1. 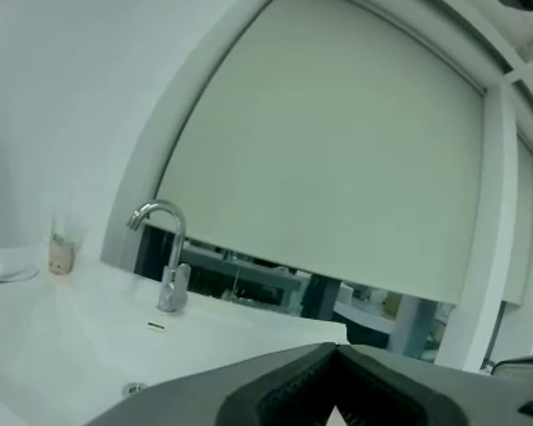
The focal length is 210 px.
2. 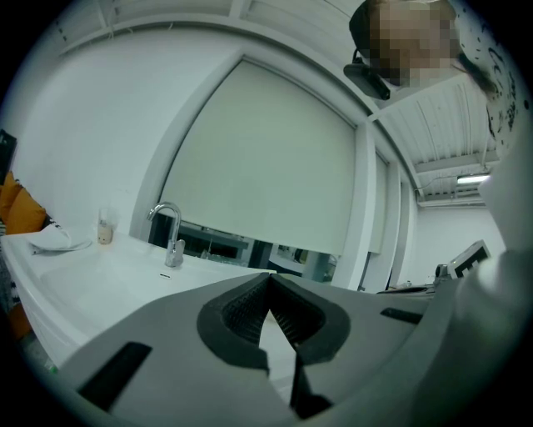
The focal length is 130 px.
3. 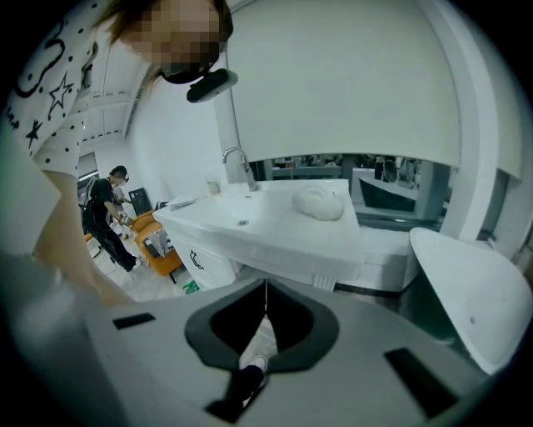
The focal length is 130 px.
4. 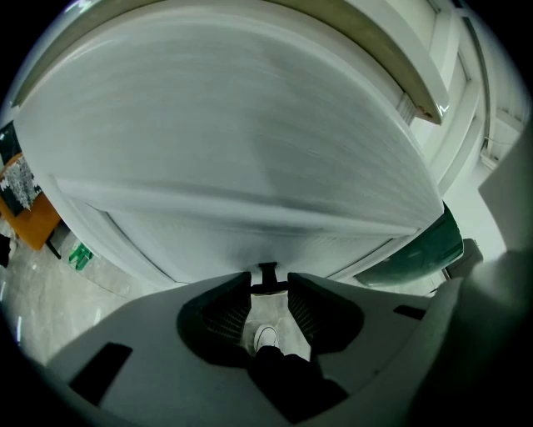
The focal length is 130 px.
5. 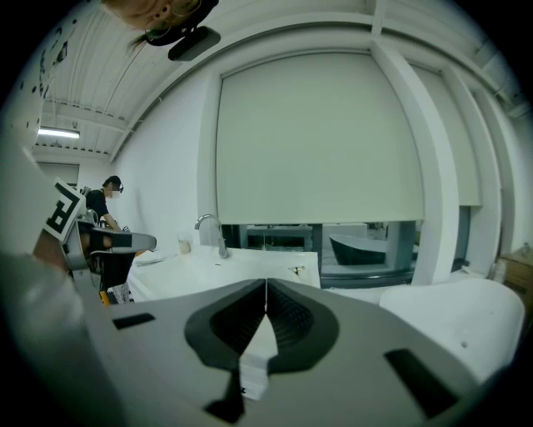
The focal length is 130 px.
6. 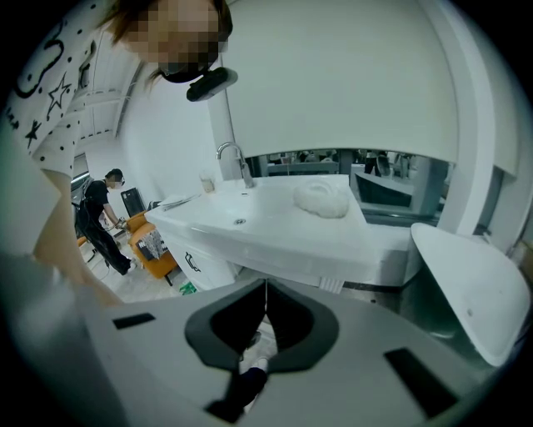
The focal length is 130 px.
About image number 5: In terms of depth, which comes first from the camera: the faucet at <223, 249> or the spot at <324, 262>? the faucet at <223, 249>
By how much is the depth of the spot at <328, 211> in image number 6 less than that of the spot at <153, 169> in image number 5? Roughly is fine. 71 cm
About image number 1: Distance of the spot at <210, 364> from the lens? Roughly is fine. about 38 cm
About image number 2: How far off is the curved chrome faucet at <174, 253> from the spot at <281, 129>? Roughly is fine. about 101 cm
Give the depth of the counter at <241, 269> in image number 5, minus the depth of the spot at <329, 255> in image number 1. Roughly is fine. -17 cm
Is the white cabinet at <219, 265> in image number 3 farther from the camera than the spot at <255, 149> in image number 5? no
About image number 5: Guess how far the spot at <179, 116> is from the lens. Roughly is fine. about 86 cm
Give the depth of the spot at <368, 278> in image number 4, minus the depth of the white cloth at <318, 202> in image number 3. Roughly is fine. 40 cm
